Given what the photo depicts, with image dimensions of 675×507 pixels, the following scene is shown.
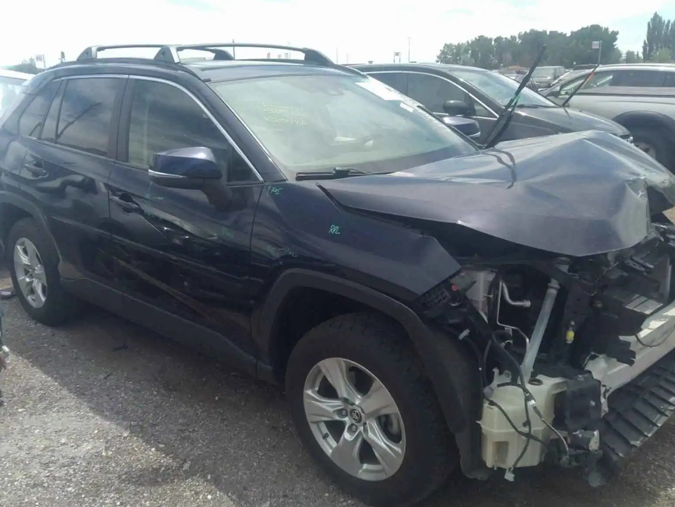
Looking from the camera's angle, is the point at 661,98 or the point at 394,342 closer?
the point at 394,342

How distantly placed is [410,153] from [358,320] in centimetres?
116

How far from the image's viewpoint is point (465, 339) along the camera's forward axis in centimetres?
235

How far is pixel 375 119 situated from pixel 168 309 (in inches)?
61.6

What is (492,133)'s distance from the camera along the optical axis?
3.76 meters

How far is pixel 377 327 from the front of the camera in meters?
2.55

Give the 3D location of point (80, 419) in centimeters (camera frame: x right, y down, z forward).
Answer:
(-141, 91, 343)

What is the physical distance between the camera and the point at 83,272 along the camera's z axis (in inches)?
156

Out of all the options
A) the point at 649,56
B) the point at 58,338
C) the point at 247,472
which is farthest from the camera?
the point at 649,56

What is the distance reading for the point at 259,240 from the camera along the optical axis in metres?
2.83

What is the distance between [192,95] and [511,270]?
1.85 metres

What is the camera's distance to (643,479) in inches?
114

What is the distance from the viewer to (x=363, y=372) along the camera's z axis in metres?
2.68

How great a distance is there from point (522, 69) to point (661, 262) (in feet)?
51.7

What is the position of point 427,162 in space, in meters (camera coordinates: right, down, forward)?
(0.47, -0.47, 3.35)

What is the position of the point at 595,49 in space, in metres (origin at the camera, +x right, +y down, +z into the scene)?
(2.39, -1.89, 6.06)

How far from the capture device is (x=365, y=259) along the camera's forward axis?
2.46m

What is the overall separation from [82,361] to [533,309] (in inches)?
116

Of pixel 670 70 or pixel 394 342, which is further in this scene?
pixel 670 70

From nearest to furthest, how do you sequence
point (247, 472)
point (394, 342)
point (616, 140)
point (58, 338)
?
point (394, 342)
point (247, 472)
point (616, 140)
point (58, 338)

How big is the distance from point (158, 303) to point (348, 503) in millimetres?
1491

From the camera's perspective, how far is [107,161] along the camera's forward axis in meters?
3.67
